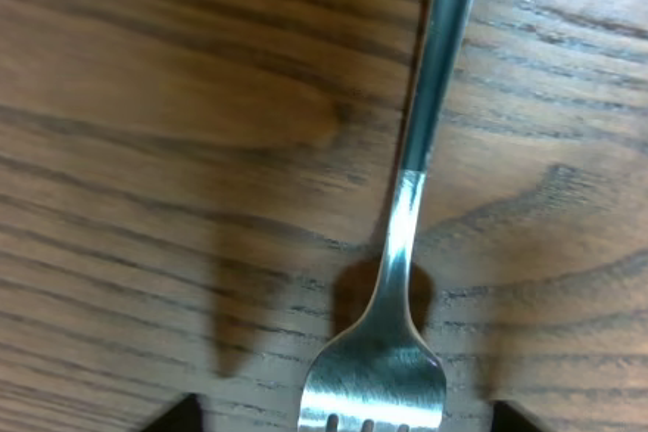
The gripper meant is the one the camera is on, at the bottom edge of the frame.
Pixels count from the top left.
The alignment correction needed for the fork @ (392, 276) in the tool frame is 1 cm right and 3 cm up.
